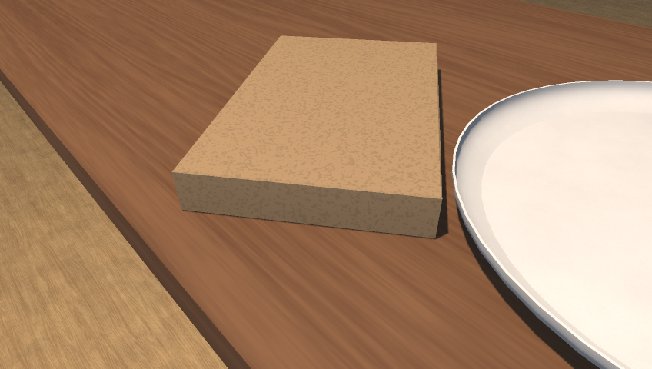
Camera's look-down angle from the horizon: 36°
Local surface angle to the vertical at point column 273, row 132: 90°
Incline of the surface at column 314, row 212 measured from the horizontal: 90°
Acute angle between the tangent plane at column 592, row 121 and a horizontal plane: 0°
